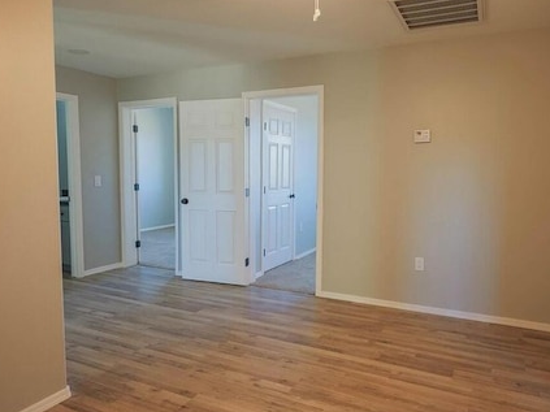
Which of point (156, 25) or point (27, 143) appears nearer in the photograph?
point (27, 143)

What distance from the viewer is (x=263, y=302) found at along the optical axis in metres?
3.96

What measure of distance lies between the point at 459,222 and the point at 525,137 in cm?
85

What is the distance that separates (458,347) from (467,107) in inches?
75.7

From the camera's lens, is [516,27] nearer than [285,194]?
Yes

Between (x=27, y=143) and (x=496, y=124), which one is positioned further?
(x=496, y=124)

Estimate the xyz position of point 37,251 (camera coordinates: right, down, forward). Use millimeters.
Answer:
(-1201, 230, 2122)

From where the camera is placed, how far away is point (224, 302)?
13.1 ft

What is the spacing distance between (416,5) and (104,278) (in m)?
4.21

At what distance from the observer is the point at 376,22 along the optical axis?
3.03 m

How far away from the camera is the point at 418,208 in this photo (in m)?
3.58

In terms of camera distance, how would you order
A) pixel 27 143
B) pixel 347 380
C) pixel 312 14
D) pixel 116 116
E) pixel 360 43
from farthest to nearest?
pixel 116 116, pixel 360 43, pixel 312 14, pixel 347 380, pixel 27 143

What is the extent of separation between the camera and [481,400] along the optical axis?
2.22m

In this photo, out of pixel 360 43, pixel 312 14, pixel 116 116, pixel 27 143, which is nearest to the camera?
pixel 27 143

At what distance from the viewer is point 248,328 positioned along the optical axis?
10.9ft

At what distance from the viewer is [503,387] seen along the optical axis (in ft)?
7.71

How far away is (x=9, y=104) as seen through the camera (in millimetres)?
1968

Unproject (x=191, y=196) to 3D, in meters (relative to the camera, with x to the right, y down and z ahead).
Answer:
(-0.94, -0.10, 4.72)

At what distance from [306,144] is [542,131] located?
10.9ft

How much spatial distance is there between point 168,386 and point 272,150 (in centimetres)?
312

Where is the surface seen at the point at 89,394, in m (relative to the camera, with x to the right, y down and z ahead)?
(-1.05, 1.07, 2.37)

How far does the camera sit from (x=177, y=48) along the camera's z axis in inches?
150

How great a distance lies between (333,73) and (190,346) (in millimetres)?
2711
